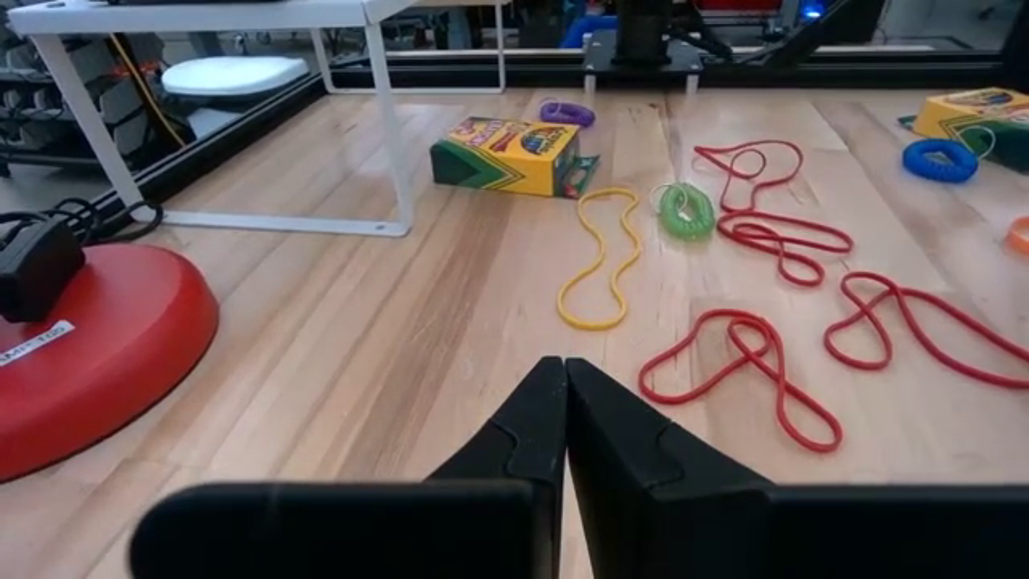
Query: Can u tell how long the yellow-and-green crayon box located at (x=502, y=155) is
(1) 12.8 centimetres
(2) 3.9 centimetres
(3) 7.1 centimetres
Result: 1
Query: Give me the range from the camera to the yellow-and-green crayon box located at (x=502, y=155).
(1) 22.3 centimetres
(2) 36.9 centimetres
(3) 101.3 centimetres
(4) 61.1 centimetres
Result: 2
